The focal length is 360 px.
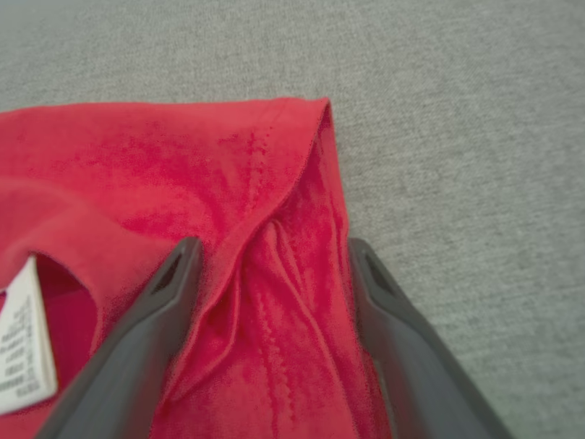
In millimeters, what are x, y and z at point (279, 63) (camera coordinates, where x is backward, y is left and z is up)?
(-143, 5, 62)

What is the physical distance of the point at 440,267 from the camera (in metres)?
0.094

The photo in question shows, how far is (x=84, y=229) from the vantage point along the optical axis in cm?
9.3

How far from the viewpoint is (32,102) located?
15.0 cm

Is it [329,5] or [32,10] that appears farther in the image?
[32,10]

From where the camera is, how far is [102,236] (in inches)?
3.69

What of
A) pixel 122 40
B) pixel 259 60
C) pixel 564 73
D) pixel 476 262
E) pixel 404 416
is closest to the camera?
pixel 404 416

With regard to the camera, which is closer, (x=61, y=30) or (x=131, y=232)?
(x=131, y=232)

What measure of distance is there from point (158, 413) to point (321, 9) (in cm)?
16.7

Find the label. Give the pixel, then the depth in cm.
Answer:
(16, 349), 7.7 cm

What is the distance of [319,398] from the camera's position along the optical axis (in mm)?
79

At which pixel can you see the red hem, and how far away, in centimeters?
(274,299), 9.1 centimeters

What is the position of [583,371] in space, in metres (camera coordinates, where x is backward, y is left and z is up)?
(-0.079, -0.061, -0.032)

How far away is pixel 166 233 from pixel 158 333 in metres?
0.037

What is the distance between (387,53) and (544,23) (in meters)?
0.059

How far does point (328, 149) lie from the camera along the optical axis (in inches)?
4.45

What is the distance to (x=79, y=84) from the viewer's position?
15.3cm

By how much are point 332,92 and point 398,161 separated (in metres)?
0.038

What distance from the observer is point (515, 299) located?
88 mm
